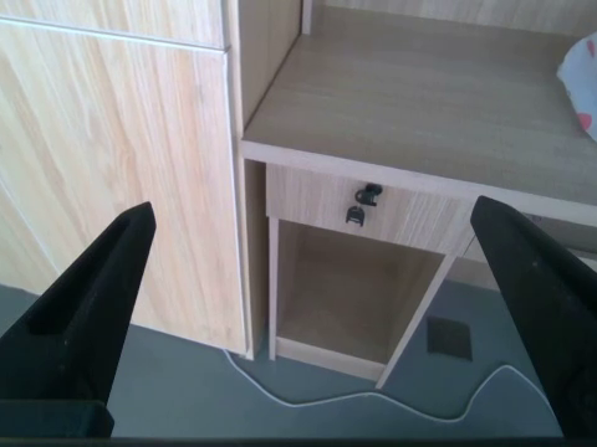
Q: How much farther from the viewer is the point at <129, 173> than the point at <529, 193>? In centimeters, please. Number only.
A: 10.1
Q: How much farther from the viewer is the point at <190, 273> than the point at <61, 173>? In centimeters, please. Number only.
A: 11.7
Q: How much farther from the viewer is the point at <209, 323> than the point at <556, 226>? In centimeters, please. Number only.
A: 30.6
Q: What is the direct line distance between the point at <129, 173> and the point at <529, 193>? In centimeters, please. Number only.
A: 48.9
Q: How far is it from the point at <61, 173> over to the point at <209, 323>? In centimeters, please. Number only.
A: 40.1
Q: Give me the depth of the point at <143, 190>. In centimeters, please. Number only.
A: 57.2
Q: Quick check: how far is the point at <556, 226> from the point at <190, 273>? In centimeters, please. Number only.
A: 53.9
